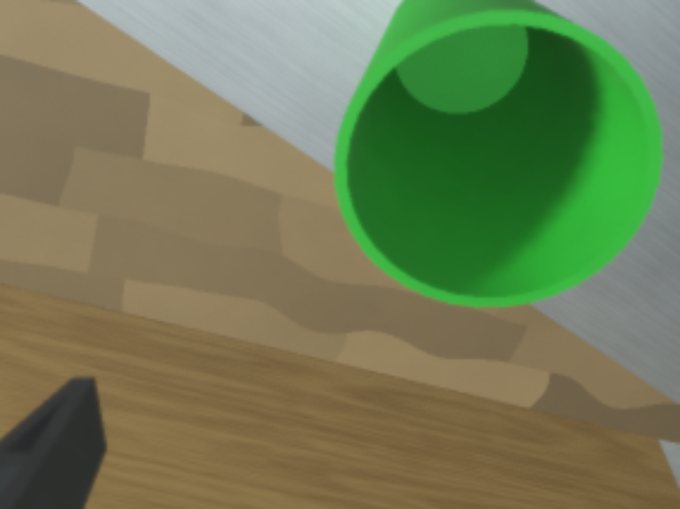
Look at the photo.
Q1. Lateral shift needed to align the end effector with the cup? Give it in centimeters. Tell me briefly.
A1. 2.6 cm to the right or so.

